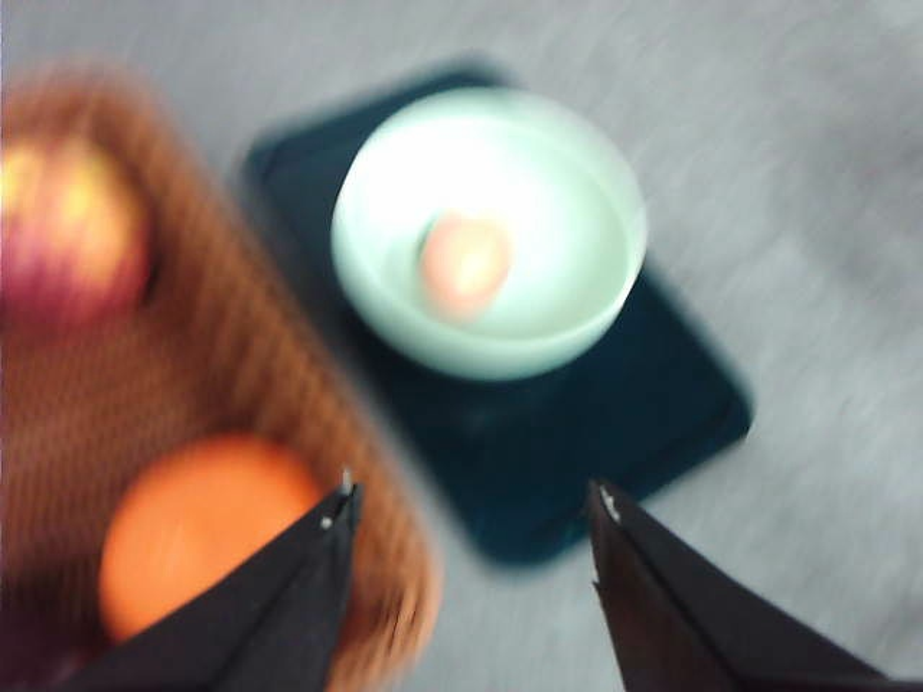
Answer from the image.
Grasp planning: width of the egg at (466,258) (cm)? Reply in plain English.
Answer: Measured across, the egg at (466,258) comes to 4.5 cm.
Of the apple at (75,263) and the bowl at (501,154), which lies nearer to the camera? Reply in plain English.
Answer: From the camera's viewpoint, the closer of the apple at (75,263) and the bowl at (501,154) is the apple.
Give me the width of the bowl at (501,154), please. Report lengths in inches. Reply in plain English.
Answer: The real-world width of the bowl at (501,154) is close to 5.4 in.
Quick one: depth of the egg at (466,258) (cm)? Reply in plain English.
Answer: In camera coordinates, the egg at (466,258) has a depth of 33.4 cm.
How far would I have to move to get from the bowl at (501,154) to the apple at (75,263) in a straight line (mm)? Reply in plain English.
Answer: The distance from the bowl at (501,154) to the apple at (75,263) is 202 mm.
